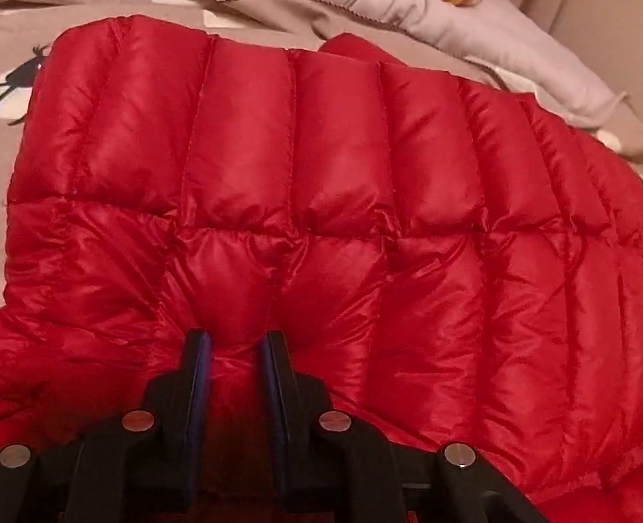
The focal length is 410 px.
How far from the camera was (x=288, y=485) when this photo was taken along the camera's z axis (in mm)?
66

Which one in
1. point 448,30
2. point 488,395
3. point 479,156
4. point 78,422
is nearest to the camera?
point 78,422

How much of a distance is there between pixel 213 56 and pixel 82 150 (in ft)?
0.184

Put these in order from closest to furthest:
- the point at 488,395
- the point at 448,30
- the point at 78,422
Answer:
the point at 78,422, the point at 488,395, the point at 448,30

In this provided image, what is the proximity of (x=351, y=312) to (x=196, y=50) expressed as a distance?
98 millimetres

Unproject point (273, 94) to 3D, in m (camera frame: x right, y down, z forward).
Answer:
(-0.014, -0.052, 0.122)

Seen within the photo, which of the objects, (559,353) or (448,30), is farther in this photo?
(448,30)

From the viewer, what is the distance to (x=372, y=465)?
6.6 cm

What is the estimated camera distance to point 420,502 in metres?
0.070

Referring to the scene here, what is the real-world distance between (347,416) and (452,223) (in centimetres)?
6.8

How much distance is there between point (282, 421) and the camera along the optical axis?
0.079m

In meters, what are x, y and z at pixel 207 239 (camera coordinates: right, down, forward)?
(-0.031, -0.006, 0.108)

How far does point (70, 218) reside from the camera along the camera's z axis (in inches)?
3.73

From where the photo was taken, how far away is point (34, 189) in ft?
0.301

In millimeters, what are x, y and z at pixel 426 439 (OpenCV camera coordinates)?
(31, 48, 104)

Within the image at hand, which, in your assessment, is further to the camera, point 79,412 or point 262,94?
point 262,94

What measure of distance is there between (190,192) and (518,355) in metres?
0.107

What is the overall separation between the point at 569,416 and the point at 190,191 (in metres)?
0.142

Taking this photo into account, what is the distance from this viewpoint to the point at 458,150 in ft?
0.418

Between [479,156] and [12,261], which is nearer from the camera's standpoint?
[12,261]

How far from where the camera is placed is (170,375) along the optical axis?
0.084 m

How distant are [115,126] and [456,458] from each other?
115mm

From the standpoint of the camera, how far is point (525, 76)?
403 millimetres
